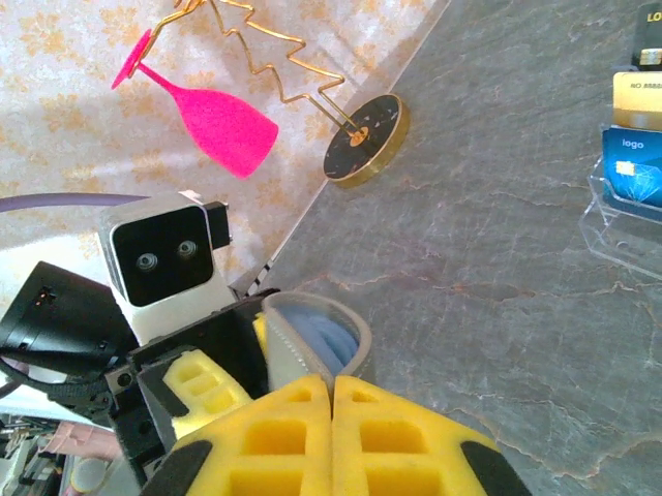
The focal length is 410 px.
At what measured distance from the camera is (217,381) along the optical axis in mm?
151

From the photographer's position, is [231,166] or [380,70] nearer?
[231,166]

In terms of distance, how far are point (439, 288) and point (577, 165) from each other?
0.156m

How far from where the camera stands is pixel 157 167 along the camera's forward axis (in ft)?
2.010

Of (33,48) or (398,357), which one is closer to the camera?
(398,357)

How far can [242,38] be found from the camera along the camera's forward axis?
593 mm

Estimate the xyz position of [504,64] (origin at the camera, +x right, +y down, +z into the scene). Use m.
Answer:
(0.196, -0.209, 0.466)

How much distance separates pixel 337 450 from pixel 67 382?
11.64 inches

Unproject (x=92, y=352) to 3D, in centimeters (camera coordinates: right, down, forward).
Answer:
(-13.7, 6.1, 22.6)

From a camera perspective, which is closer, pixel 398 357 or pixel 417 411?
pixel 417 411

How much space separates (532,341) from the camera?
292 millimetres

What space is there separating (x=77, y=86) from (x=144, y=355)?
1.697ft

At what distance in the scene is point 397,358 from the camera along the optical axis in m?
0.374

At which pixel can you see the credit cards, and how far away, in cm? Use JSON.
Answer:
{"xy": [633, 167], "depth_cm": 24.2}

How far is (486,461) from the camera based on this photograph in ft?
0.192

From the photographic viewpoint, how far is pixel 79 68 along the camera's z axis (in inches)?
20.86

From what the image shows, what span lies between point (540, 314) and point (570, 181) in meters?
0.118

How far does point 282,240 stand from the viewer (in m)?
0.743
